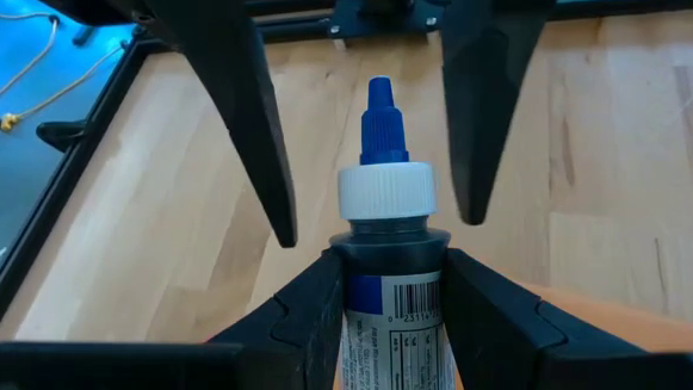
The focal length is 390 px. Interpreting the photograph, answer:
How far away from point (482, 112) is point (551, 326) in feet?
0.207

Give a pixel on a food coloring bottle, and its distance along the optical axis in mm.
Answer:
[389,279], 97 mm

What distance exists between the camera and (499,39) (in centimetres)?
10.2

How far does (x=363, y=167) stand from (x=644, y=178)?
292 millimetres

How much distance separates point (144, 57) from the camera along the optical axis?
56.3 centimetres

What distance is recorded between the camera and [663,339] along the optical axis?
0.241 metres

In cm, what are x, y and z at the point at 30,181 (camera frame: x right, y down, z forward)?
(-172.6, -7.1, 207.4)

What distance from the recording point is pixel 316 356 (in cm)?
6.6

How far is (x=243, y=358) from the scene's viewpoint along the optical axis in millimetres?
36

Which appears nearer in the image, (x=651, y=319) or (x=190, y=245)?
(x=651, y=319)

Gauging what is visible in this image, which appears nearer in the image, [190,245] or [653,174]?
[653,174]

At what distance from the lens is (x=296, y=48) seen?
1.572ft

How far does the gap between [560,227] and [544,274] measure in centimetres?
4.1

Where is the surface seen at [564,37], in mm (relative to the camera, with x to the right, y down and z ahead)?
(213, -153, 375)

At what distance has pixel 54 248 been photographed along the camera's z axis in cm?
43.2

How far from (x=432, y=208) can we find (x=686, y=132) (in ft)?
1.033

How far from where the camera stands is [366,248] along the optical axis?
99 mm

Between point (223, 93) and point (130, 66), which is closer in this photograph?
point (223, 93)
